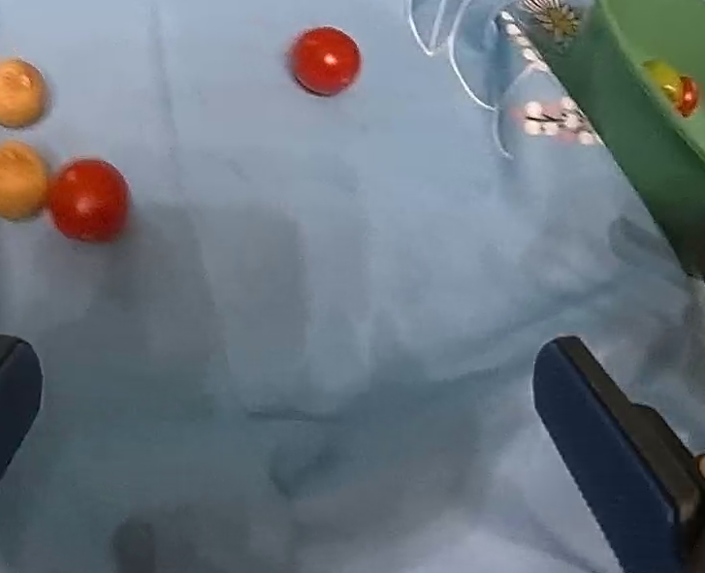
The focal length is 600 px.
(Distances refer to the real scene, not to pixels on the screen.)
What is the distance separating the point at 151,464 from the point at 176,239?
0.276 feet

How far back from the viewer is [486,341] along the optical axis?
22.3cm

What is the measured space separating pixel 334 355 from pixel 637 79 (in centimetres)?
17.5

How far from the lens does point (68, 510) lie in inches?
5.34

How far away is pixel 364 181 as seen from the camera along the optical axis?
0.809ft

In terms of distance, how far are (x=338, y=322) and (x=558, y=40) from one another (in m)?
0.27

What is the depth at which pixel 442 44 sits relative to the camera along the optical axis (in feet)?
1.00

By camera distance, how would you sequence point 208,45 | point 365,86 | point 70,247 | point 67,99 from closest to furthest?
point 70,247, point 67,99, point 208,45, point 365,86

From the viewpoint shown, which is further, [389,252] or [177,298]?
[389,252]

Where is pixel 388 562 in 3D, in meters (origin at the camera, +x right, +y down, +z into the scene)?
(0.012, 0.079, 0.157)

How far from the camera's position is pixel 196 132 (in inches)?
9.00

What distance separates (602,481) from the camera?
0.09m

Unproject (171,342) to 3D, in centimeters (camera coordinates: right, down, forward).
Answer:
(-5.8, 2.0, 18.8)

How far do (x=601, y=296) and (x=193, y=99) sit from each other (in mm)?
191

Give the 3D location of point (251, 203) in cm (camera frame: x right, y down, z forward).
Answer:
(-3.9, -3.2, 22.4)

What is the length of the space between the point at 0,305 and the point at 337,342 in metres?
0.12

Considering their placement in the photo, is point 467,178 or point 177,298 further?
point 467,178

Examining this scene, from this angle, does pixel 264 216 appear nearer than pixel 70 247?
No

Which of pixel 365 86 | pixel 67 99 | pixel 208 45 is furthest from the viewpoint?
pixel 365 86

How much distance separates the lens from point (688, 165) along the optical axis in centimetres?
22.9

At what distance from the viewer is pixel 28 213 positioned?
17.7cm

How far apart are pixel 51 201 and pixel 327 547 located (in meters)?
0.14

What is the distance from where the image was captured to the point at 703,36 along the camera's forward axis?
33.7 centimetres
